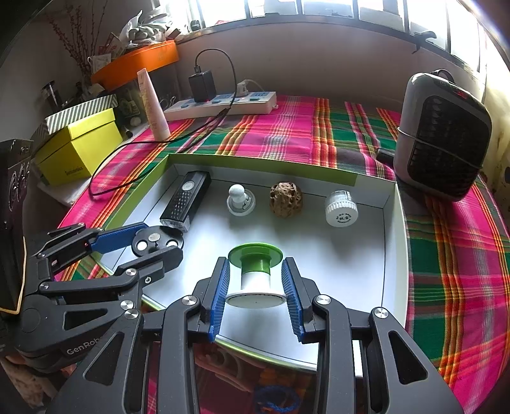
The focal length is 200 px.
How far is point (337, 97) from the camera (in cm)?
40.7
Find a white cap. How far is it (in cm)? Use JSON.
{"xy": [340, 209], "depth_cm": 13.8}
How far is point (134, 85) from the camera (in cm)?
37.0
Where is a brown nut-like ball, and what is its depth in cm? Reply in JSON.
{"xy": [286, 196], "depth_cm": 15.1}
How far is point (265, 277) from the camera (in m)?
0.102
